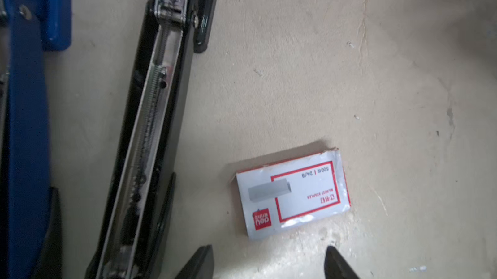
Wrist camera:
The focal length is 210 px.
1. If a scanner bar swept this photo starting at its right side, which would it pass over later, the long blue-and-black stapler at 28,128 or the red-bordered label at 291,193?
the long blue-and-black stapler
2. To list the red-bordered label at 291,193 ahead of the long blue-and-black stapler at 28,128 when naming things across the image from one edge to the other, which edge, left or right, do you begin at?
right
